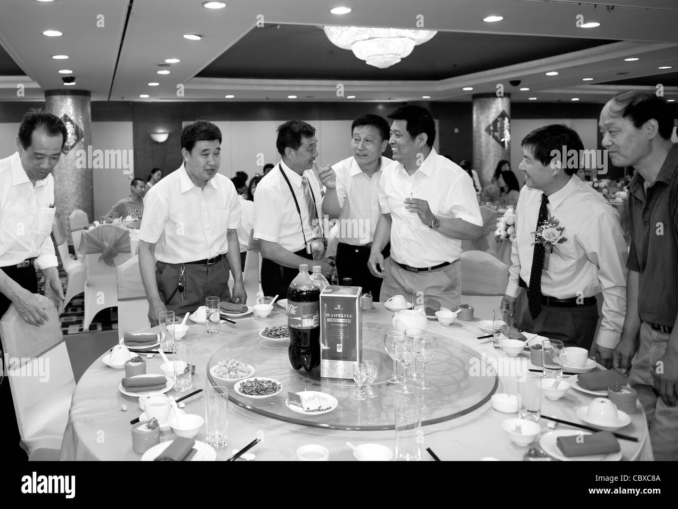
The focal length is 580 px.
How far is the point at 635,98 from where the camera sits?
7.32 ft

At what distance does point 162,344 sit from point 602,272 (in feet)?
6.15

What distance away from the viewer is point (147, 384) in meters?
1.86

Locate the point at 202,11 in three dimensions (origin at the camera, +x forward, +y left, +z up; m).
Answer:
(5.24, 1.24, 2.21)

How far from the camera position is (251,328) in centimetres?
265

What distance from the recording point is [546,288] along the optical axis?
2.71 metres

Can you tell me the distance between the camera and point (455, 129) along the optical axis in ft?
49.3

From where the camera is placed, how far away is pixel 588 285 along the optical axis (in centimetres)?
262

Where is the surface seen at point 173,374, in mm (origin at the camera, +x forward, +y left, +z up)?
(1927, 552, -403)

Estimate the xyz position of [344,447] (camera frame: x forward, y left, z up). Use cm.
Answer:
(151, -1, -51)

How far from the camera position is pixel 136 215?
7951 mm

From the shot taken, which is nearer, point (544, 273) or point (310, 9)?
point (544, 273)

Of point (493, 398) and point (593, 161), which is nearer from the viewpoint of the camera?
point (493, 398)

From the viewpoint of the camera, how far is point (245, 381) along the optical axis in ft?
6.25

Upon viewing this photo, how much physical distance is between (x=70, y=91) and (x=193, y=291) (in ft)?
27.7

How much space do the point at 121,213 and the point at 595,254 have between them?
7479 mm

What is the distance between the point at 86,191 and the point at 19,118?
159 inches

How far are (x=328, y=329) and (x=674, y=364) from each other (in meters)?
1.23

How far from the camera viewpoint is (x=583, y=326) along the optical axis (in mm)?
2629

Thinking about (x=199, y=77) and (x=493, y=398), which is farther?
(x=199, y=77)

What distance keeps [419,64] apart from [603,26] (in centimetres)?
470

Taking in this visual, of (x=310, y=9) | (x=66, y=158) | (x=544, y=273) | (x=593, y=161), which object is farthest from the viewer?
(x=593, y=161)

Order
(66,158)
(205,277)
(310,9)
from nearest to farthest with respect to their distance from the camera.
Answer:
(205,277) → (310,9) → (66,158)
